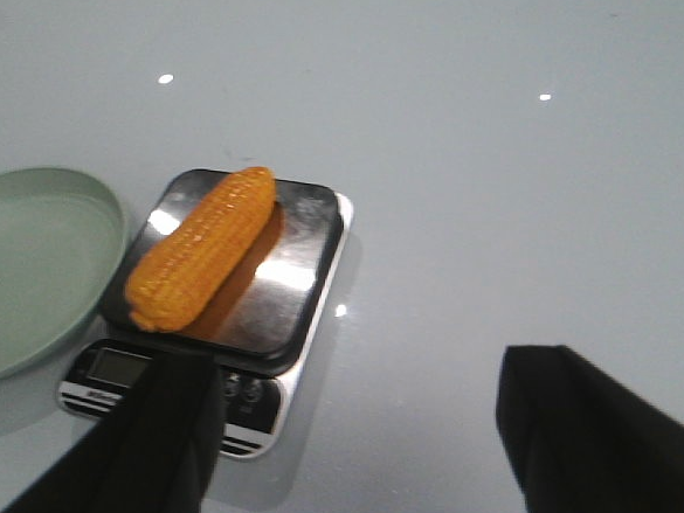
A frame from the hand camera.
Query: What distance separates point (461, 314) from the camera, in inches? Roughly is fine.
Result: 15 inches
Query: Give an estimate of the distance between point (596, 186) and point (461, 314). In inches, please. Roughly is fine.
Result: 6 inches
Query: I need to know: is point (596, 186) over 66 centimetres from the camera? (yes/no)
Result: no
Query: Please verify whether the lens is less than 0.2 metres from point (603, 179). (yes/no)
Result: no
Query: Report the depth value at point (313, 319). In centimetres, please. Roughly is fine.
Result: 37 centimetres
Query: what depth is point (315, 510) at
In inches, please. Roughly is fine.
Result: 13 inches
